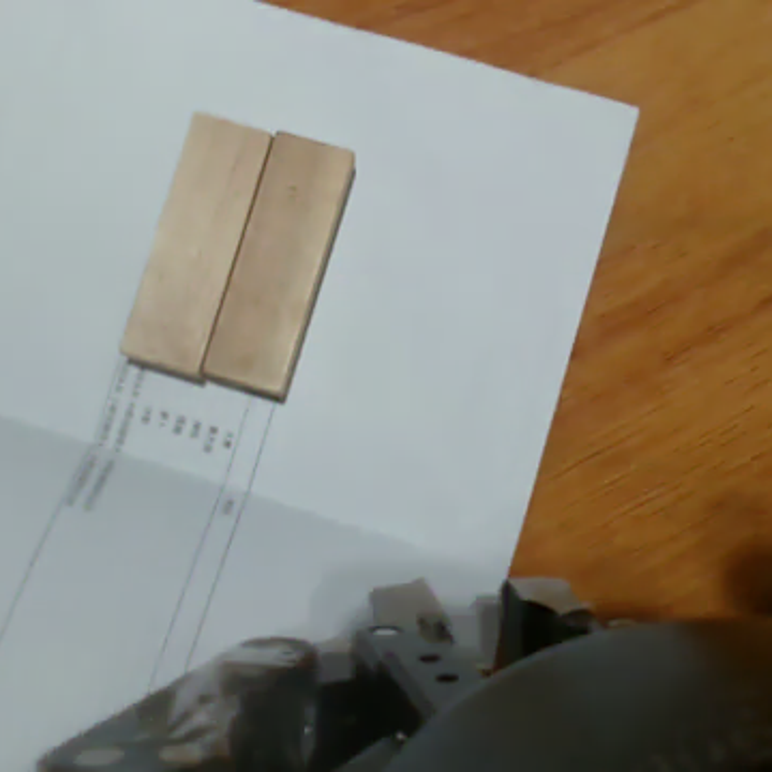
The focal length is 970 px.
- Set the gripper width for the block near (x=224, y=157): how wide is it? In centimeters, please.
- 2.4 centimeters wide.
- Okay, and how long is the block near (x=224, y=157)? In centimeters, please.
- About 7.5 centimeters.
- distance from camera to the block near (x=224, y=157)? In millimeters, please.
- About 286 millimeters.
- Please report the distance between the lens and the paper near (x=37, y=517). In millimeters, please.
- Approximately 292 millimeters.
